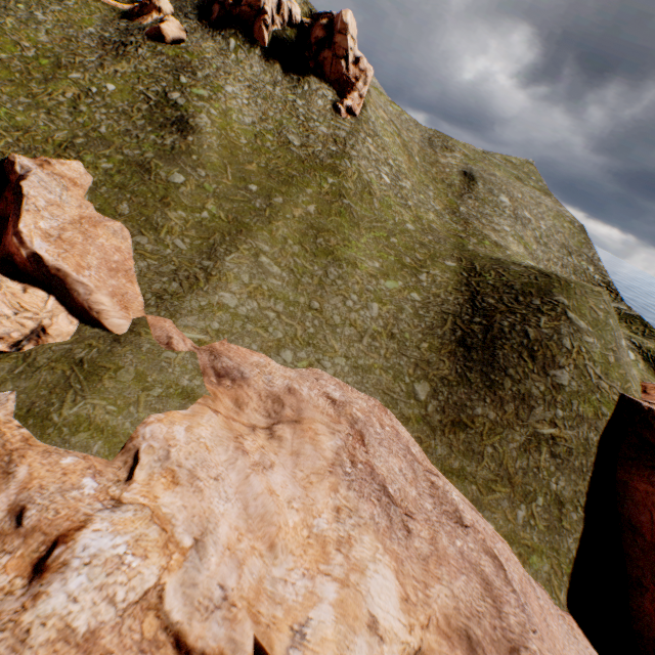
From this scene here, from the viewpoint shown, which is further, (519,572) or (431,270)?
(431,270)

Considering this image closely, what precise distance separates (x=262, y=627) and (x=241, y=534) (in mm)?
3234

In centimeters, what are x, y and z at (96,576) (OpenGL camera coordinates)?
(-774, -835, -1098)

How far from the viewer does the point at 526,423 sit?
2348cm

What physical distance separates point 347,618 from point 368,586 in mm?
1491

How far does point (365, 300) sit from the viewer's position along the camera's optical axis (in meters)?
27.5

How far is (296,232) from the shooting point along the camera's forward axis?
2909 centimetres

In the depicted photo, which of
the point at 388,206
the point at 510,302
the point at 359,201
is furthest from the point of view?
the point at 388,206

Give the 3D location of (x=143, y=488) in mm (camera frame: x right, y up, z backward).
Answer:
(-8050, -7064, -14352)

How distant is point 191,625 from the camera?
1160cm

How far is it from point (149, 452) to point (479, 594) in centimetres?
1727

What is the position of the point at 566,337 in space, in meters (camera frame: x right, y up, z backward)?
(18.90, -0.77, -25.91)

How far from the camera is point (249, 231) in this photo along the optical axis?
1076 inches

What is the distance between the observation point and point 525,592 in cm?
1784

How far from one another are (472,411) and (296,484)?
13.9 m

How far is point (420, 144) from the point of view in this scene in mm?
57500

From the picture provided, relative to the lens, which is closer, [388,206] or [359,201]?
[359,201]

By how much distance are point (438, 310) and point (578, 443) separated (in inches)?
546

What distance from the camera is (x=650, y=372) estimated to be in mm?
36125

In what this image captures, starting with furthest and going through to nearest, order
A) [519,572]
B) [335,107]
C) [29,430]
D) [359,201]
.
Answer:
[335,107], [359,201], [519,572], [29,430]

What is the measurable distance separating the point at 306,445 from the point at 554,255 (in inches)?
2031

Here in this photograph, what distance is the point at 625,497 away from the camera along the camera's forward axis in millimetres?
22828

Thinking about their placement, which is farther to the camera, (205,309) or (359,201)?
(359,201)
